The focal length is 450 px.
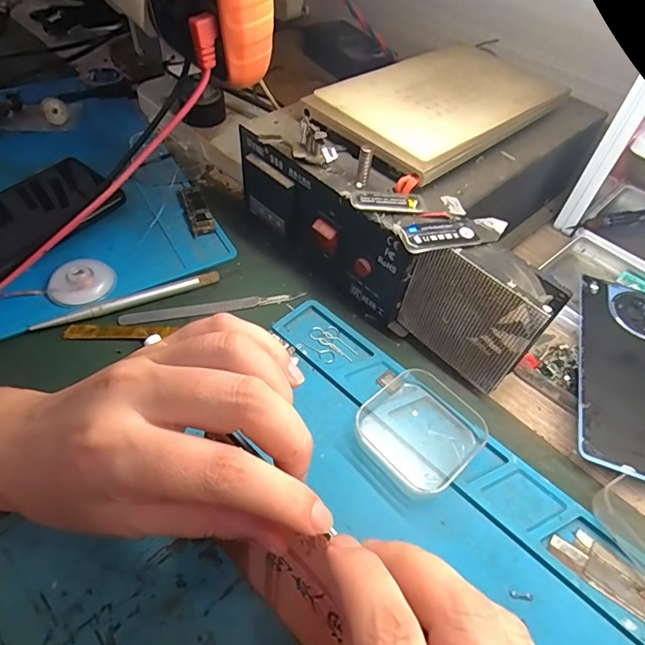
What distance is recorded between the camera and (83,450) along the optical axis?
15.0cm

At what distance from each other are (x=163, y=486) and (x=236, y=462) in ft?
0.079

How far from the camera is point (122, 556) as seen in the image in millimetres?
223

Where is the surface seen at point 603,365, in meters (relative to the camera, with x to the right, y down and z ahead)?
(0.185, 0.028, 0.298)

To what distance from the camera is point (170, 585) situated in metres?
0.218

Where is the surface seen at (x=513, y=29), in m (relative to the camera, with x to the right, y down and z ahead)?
(0.186, -0.286, 0.442)

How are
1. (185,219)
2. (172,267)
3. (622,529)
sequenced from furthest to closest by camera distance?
(185,219) → (172,267) → (622,529)

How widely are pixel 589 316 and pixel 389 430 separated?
0.578 feet

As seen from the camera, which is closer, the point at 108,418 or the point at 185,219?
the point at 108,418

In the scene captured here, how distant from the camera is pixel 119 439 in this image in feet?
0.493

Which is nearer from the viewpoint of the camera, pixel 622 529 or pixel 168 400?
pixel 168 400

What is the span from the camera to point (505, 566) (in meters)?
0.232

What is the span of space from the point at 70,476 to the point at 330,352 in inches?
7.21

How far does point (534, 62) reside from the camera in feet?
1.458

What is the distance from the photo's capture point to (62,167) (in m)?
0.388

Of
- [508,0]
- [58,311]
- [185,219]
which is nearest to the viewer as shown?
[58,311]

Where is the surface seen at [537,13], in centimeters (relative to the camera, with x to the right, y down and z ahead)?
(19.9, -28.7, 42.0)

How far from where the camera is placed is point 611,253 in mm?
390

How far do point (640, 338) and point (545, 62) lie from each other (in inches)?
11.33

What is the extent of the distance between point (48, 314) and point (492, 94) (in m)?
0.356

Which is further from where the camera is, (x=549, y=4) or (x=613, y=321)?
(x=549, y=4)

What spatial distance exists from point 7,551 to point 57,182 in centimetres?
29.1

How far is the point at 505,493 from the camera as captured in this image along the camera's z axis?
25.3cm
